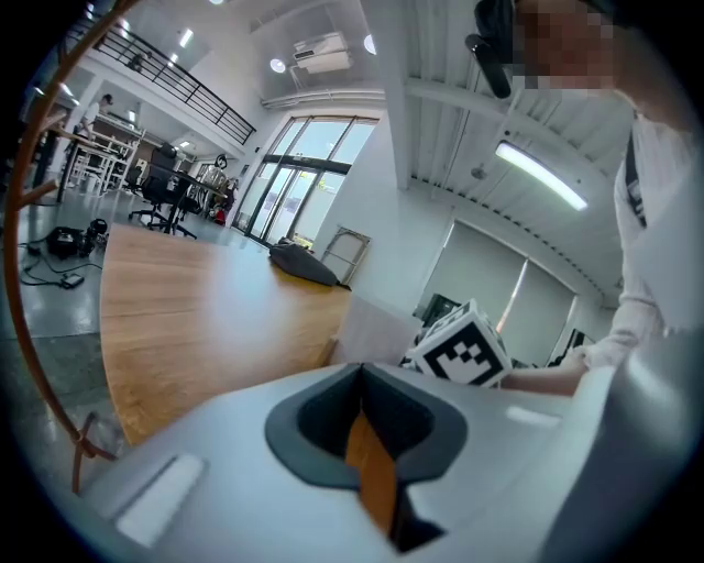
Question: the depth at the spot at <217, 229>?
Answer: 3.24 meters

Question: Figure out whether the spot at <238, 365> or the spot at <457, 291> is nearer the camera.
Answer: The spot at <238, 365>

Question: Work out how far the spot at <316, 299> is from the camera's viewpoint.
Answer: 0.56 meters

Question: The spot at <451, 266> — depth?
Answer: 2.80 meters

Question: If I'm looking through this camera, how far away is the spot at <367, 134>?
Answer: 3.30 meters

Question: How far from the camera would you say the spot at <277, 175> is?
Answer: 3.99 meters

